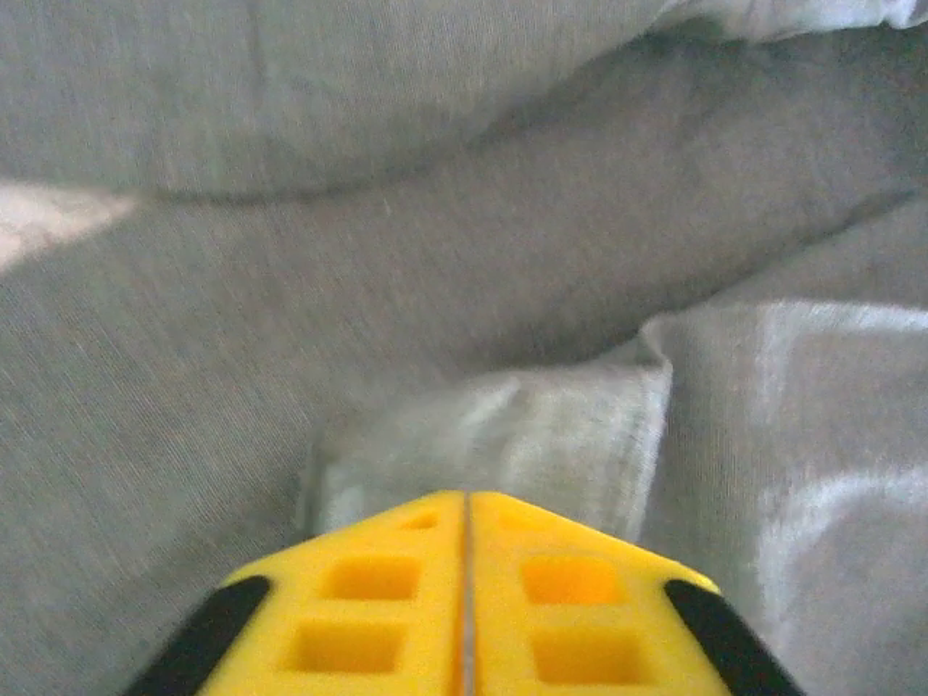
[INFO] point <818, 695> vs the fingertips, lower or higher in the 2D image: lower
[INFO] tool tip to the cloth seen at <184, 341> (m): 0.065
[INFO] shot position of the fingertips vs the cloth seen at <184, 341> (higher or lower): lower
